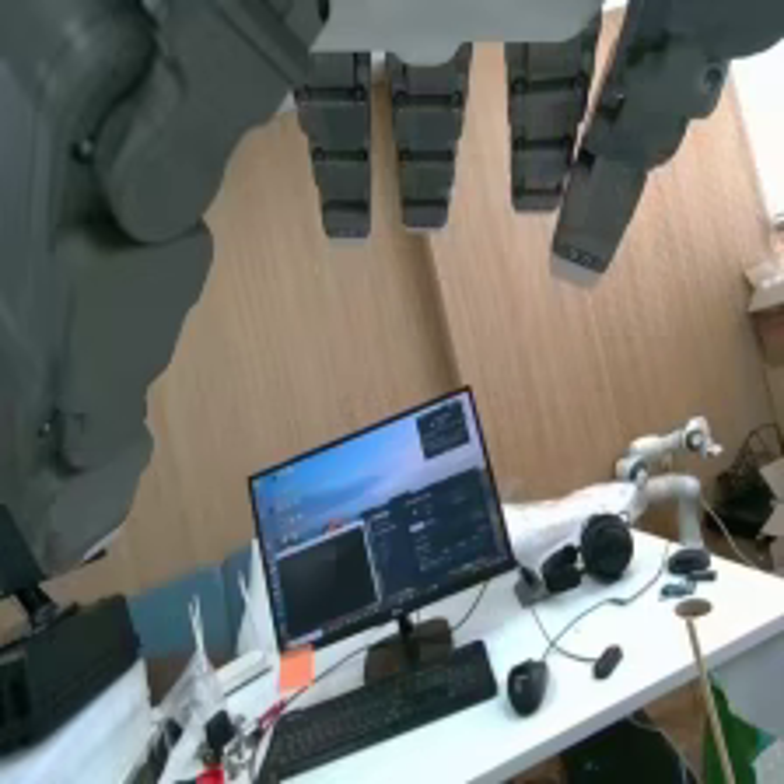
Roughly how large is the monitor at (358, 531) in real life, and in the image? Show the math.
True size ~ 53.1 cm
Endpoints: (264, 570), (490, 477)
Size in pixels = sqrt((490 - 264)**2 + (570 - 477)**2) = 244 px
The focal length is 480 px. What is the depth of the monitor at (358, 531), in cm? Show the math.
Distance = focal length * true size / size in pixels = 480 * 53.1 / 244 = 104.5 cm
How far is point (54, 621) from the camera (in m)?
1.068
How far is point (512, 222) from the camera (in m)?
2.747
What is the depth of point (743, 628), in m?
0.757
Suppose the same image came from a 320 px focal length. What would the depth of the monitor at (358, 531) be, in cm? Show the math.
Distance = focal length * true size / size in pixels = 320 * 53.1 / 244 = 69.6 cm
